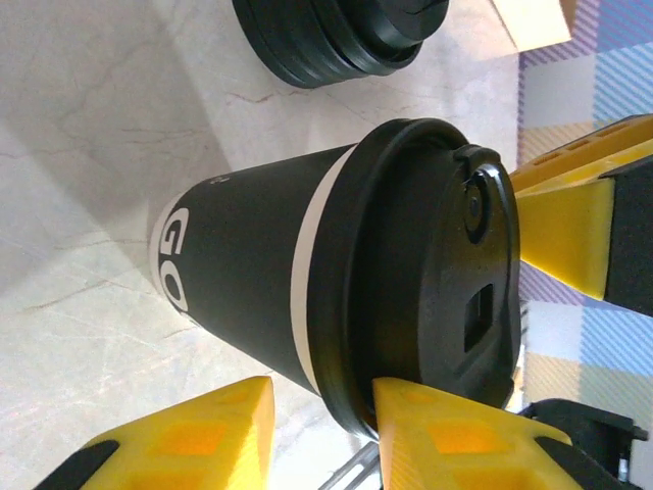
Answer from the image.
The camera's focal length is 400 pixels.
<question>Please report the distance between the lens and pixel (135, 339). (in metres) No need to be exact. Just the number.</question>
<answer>0.16</answer>
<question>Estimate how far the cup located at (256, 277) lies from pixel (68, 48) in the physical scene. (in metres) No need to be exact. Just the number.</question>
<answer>0.11</answer>
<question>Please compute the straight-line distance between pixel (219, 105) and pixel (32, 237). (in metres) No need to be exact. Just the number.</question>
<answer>0.09</answer>
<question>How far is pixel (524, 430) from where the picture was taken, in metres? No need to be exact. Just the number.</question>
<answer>0.07</answer>
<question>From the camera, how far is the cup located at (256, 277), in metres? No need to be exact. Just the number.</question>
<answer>0.10</answer>
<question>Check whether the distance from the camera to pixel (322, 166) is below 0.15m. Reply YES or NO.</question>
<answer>YES</answer>
